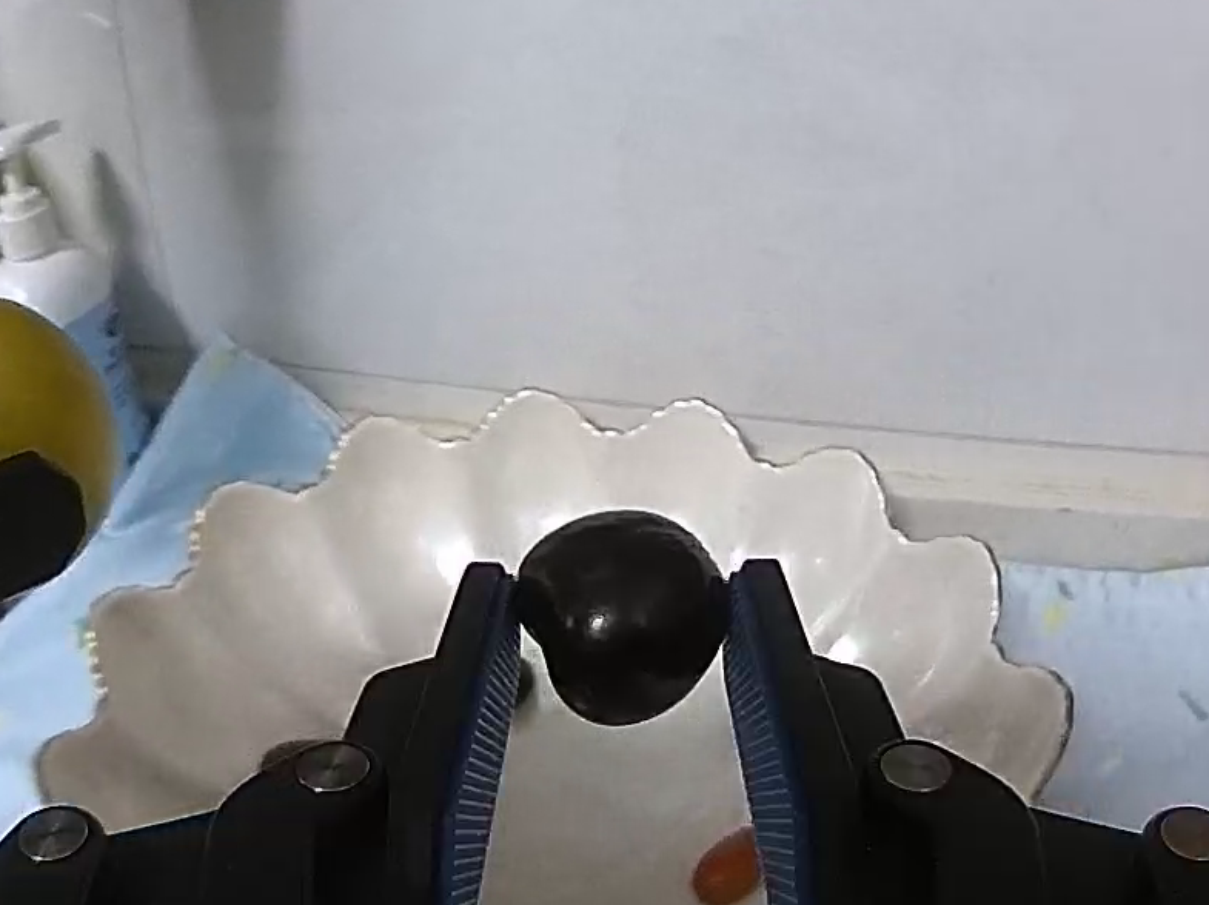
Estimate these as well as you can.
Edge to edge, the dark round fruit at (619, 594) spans 2.4 centimetres.
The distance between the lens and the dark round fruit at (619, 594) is 11.1 centimetres.
